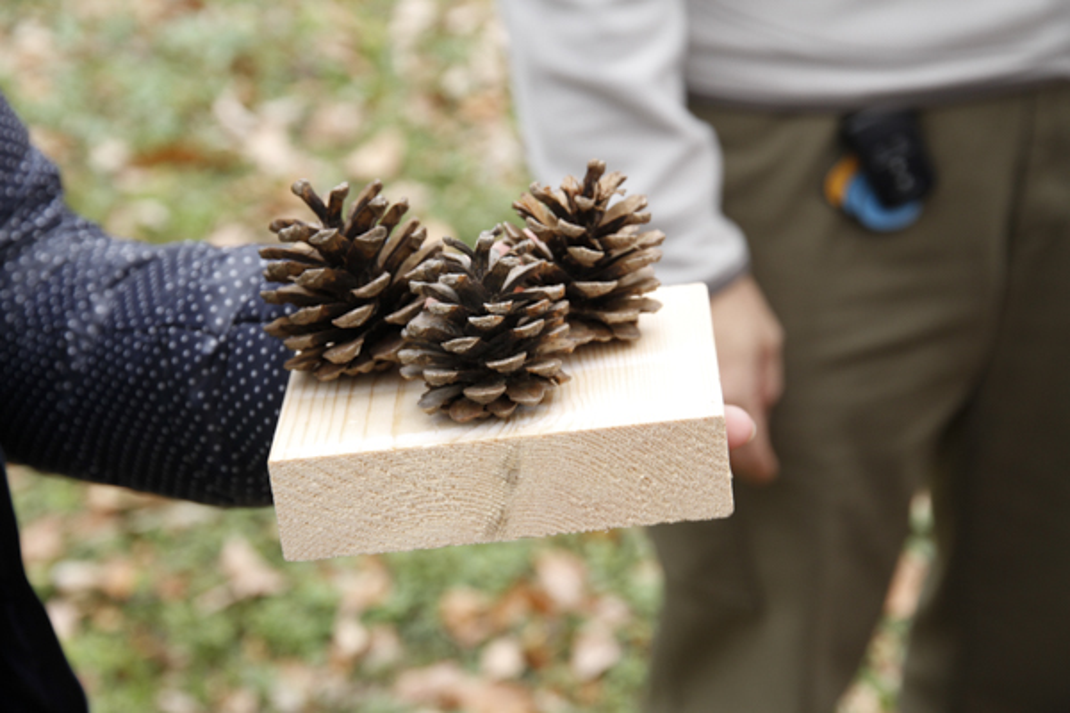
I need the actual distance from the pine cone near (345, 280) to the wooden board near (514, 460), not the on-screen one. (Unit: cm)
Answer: 7.8 cm
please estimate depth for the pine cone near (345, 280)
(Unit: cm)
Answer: 49.9 cm
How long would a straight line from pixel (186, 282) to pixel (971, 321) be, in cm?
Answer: 35.6 cm
